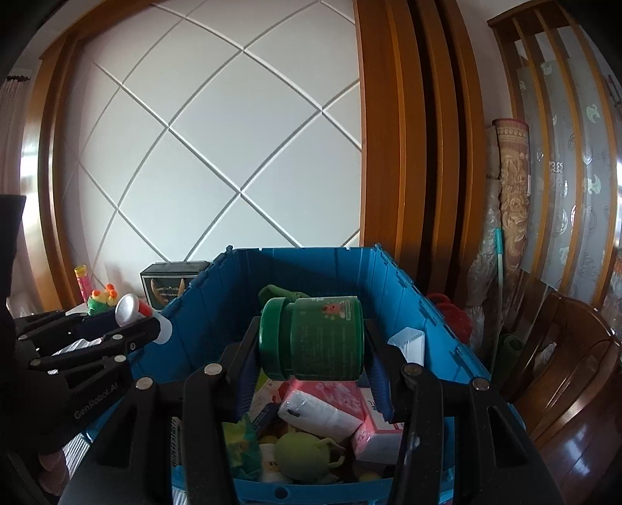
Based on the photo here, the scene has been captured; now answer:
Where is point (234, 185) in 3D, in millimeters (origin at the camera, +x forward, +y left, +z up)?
(790, 269, 275)

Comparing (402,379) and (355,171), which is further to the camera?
(355,171)

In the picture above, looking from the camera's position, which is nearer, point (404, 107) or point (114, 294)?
point (404, 107)

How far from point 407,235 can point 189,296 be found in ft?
2.165

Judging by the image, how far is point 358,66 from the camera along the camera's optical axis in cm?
60.3

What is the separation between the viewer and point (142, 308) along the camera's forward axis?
14.0cm

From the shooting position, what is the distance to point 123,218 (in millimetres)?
781

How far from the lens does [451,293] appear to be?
850mm

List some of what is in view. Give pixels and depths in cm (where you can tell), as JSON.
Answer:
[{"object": "wooden chair", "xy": [575, 357]}, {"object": "green jar", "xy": [315, 338], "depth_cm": 9.3}]

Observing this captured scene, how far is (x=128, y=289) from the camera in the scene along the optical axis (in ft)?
2.915

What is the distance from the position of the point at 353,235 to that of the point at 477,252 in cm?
51.2

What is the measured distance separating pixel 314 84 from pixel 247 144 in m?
0.328

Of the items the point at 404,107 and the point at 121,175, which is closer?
the point at 404,107

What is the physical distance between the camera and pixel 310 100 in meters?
0.702

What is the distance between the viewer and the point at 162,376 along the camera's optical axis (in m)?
0.240

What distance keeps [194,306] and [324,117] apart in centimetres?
72.9

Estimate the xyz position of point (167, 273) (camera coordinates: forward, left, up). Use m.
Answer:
(0.752, 0.515, -0.039)

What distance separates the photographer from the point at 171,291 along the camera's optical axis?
0.767 m
